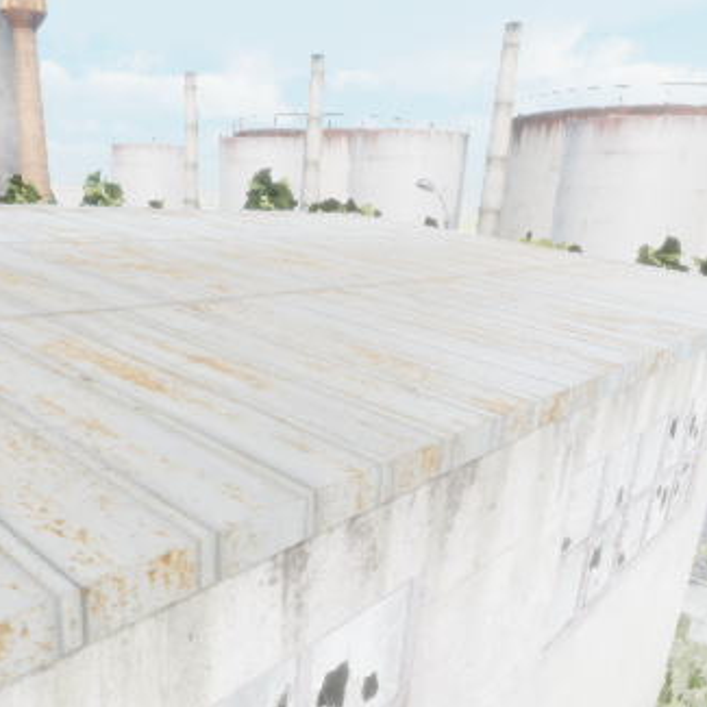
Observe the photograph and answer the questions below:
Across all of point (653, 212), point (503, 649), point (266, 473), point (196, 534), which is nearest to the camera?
point (196, 534)

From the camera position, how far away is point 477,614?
5146mm

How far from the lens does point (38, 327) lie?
4.11 m

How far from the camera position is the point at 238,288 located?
20.2 feet

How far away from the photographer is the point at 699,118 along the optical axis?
6446 cm

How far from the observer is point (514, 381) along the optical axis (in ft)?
14.6

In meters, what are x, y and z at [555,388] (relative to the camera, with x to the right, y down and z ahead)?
(1.21, 0.24, 4.44)

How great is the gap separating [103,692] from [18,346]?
207 cm

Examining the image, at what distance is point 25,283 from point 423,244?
24.8ft

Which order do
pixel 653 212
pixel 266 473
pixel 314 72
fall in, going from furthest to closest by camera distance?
pixel 314 72
pixel 653 212
pixel 266 473

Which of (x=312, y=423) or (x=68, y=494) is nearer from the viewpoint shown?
(x=68, y=494)

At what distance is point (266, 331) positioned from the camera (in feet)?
15.8

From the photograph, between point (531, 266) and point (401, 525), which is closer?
point (401, 525)

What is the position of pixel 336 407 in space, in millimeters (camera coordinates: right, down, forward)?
(-100, 285, 3496)

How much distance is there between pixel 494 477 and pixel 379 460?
218 centimetres

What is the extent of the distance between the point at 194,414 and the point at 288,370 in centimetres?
95

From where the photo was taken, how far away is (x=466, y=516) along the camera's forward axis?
183 inches

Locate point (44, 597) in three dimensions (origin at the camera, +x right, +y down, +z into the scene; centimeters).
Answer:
(-82, 64, 169)

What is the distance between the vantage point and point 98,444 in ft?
8.68

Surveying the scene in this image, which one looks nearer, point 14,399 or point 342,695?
point 14,399

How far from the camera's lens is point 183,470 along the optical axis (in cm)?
254

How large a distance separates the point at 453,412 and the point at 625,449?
1017 centimetres

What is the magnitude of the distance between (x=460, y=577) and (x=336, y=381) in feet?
5.99
